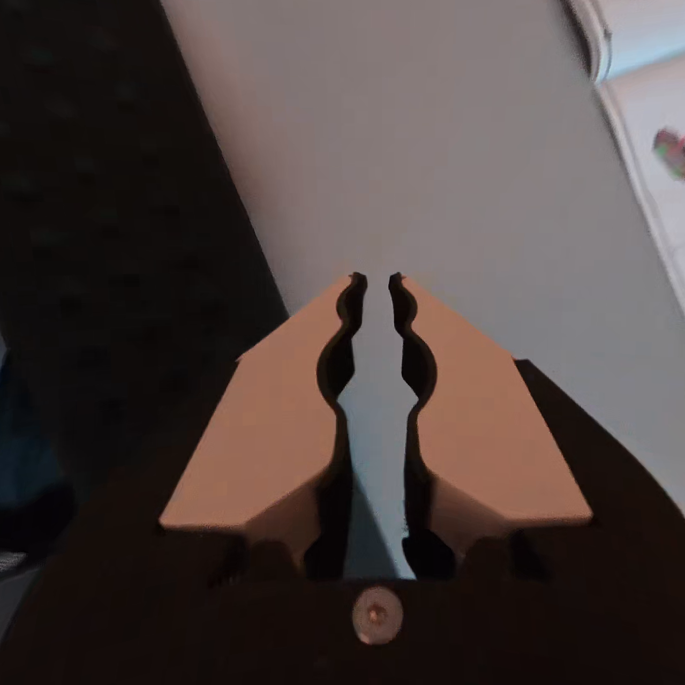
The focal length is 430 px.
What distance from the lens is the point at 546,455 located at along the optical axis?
72 mm

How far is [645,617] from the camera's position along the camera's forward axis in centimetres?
5.2

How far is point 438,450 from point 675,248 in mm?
227

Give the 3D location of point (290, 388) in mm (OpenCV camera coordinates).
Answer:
(-10, 9, 91)

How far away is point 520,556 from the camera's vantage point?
0.205 feet

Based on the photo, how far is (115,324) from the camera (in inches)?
6.77

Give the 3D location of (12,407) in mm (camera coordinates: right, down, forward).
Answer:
(-198, 38, 286)

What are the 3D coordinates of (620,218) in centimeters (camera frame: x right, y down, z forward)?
(14.8, -6.6, 21.2)

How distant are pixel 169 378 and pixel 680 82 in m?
0.298

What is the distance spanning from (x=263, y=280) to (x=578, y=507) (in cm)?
15.1

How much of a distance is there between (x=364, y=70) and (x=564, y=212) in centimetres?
12.3

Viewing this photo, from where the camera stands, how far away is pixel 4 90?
166 millimetres

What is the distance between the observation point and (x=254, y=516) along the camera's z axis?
0.223 feet

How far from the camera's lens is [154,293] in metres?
0.173

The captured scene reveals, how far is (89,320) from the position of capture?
171 mm

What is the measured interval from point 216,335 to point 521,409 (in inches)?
5.03

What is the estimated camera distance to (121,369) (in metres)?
0.173

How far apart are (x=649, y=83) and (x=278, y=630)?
291 mm
